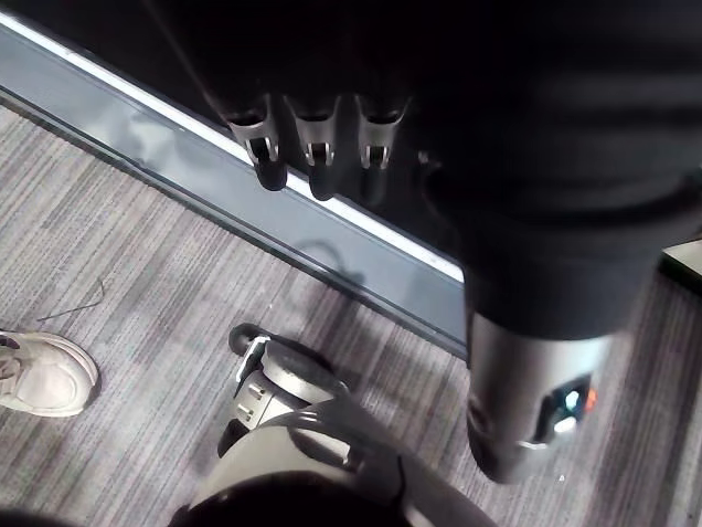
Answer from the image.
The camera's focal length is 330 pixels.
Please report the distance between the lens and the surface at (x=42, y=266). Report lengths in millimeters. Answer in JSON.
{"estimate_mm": 548}

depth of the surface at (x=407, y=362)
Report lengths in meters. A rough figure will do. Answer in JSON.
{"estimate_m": 0.57}

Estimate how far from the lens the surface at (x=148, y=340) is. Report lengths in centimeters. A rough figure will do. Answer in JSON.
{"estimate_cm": 54}

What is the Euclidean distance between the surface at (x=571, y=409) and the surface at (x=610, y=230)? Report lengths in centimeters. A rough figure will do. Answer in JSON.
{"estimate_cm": 6}

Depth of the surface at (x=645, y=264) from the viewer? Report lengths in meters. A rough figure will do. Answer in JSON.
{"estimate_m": 0.07}

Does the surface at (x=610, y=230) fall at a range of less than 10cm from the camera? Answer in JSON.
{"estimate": true}

